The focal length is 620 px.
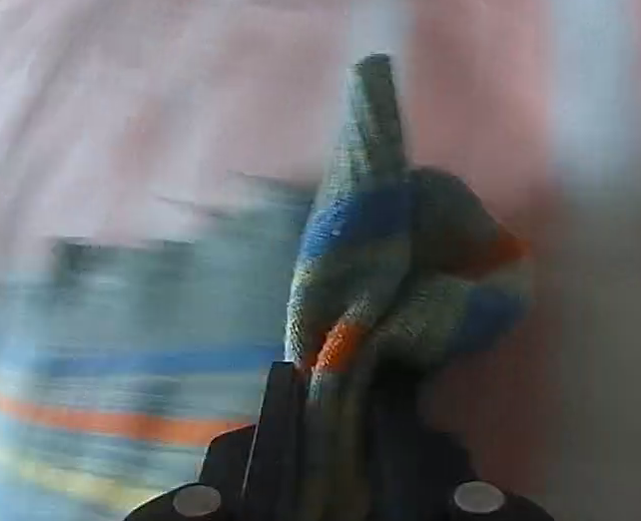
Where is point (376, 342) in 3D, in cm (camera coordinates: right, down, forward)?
(1.0, 1.5, 11.2)

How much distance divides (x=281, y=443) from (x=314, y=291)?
0.112ft

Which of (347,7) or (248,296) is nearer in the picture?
(248,296)

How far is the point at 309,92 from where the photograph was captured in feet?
0.721

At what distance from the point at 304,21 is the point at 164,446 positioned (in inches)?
6.83

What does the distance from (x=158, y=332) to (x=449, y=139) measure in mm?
122

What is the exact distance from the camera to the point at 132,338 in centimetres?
22.5

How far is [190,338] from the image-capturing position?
0.665ft

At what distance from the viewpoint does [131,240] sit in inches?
10.23

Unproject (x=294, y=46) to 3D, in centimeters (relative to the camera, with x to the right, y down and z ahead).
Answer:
(-1.1, -8.6, 23.8)

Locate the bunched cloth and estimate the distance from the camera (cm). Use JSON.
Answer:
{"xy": [403, 296], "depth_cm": 11.5}

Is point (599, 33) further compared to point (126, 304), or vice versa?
point (126, 304)

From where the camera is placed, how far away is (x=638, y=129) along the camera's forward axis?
12.8 centimetres

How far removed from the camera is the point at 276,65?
0.241 m

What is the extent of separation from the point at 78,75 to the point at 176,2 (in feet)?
0.352

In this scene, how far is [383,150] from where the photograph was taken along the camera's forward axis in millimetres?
119

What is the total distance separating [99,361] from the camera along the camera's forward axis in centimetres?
23.5

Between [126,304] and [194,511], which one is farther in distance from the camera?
[126,304]
